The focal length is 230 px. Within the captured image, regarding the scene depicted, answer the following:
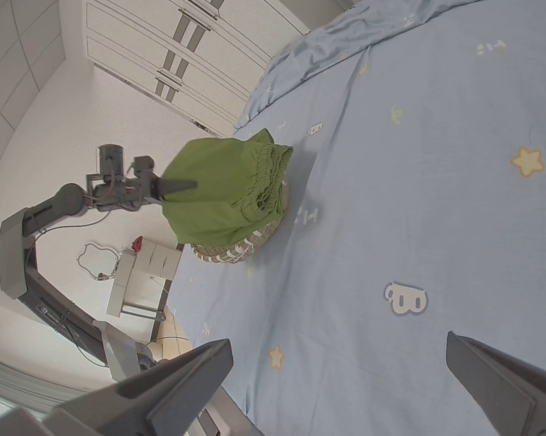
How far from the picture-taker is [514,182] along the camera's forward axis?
0.149m

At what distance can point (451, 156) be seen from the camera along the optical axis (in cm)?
22.1

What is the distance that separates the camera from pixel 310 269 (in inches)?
13.73

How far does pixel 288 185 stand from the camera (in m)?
0.513

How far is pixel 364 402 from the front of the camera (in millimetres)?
192

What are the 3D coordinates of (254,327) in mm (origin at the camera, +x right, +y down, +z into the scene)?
(-40, 200, 409)

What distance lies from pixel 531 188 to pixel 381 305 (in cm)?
20.5

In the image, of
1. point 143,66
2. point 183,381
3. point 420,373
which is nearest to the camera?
point 183,381

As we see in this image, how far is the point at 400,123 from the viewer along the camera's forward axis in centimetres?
31.3

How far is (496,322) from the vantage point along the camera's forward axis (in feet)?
0.407

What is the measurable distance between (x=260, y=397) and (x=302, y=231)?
0.957ft

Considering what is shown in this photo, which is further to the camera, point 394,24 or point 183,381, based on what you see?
point 394,24

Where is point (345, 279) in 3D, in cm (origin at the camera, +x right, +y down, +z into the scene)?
(9.3, 8.2, 28.6)

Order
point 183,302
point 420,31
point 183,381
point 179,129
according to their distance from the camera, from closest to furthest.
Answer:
point 183,381, point 420,31, point 183,302, point 179,129

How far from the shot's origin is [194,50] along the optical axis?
1.428 m

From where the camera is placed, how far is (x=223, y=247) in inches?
18.12

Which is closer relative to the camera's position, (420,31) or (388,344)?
(388,344)

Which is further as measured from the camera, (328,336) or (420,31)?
(420,31)

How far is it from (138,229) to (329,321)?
10.569ft

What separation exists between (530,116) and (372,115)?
0.265m

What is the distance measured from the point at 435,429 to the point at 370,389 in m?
0.080

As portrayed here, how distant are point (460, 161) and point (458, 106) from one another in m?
0.096

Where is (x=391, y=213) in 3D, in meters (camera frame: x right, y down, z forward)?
(0.148, -0.007, 0.266)
